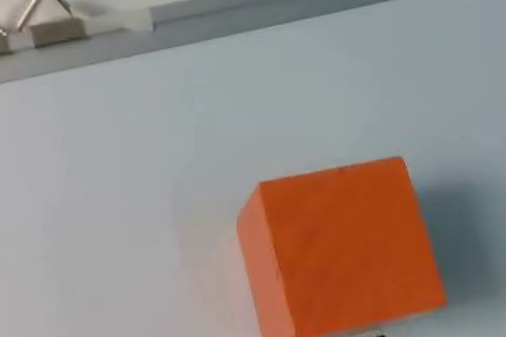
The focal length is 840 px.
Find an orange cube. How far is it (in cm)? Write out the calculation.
Pixel: (336, 246)
Edge pixels: (318, 172), (356, 329)
Size in pixels = sqrt((356 - 318)**2 + (329 - 172)**2) = 162 px
True size ~ 4.9 cm
Depth = focal length * true size / size in pixels = 840 * 4.9 / 162 = 25.4 cm
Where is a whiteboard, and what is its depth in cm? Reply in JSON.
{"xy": [70, 312], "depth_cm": 28.9}
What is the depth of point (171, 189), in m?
0.309
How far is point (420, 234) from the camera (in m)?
0.265
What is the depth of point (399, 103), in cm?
33.9
